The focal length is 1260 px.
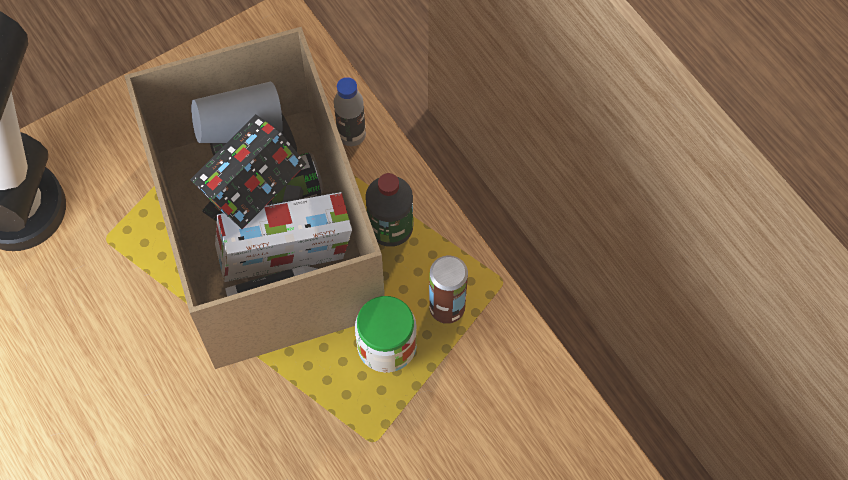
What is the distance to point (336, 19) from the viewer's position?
2890 millimetres

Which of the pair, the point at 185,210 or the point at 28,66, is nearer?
the point at 185,210

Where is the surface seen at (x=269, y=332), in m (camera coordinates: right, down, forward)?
(-0.217, 0.130, 1.765)

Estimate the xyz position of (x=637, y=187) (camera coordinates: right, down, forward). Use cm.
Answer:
(34.6, -8.5, 203.4)

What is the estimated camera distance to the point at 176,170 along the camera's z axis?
1.954 metres

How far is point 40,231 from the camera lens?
6.163 feet

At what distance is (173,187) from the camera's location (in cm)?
194.2

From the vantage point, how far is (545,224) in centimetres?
251.3

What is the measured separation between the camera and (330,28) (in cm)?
288.0

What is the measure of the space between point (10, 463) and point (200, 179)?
487mm

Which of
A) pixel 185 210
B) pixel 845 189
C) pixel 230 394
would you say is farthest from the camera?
pixel 845 189

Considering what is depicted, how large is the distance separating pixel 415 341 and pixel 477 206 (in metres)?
0.932

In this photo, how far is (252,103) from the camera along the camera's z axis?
1732 mm

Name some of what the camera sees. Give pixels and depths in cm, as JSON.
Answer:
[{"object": "jar", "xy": [386, 334], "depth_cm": 174.0}, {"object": "cup", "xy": [234, 112], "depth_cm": 172.5}]

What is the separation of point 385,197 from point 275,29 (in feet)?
1.439

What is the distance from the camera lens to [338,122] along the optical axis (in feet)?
6.318

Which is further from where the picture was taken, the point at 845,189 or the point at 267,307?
the point at 845,189

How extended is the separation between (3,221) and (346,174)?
517 millimetres
